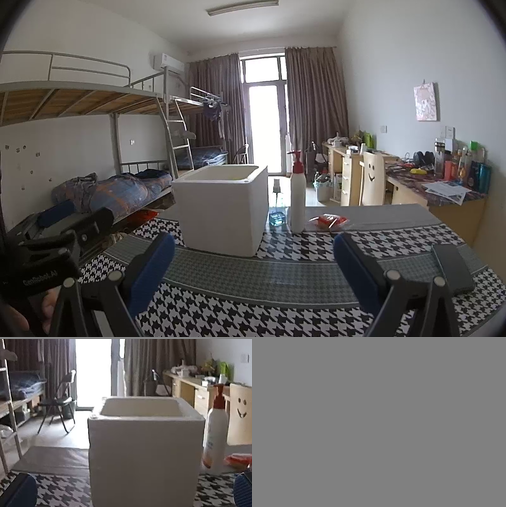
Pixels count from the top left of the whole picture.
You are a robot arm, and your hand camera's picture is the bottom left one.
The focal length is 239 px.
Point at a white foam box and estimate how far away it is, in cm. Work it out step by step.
Location: (145, 453)
Edges: (88, 454), (201, 454)
Apparent size = 201 - 88 = 113 px
True size ≈ 16.8 cm
Distance = focal length * true size / apparent size = 239 * 16.8 / 113 = 35.5 cm
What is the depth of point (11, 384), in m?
3.078
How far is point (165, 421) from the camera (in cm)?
33.1
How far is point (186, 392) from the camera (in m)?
2.771
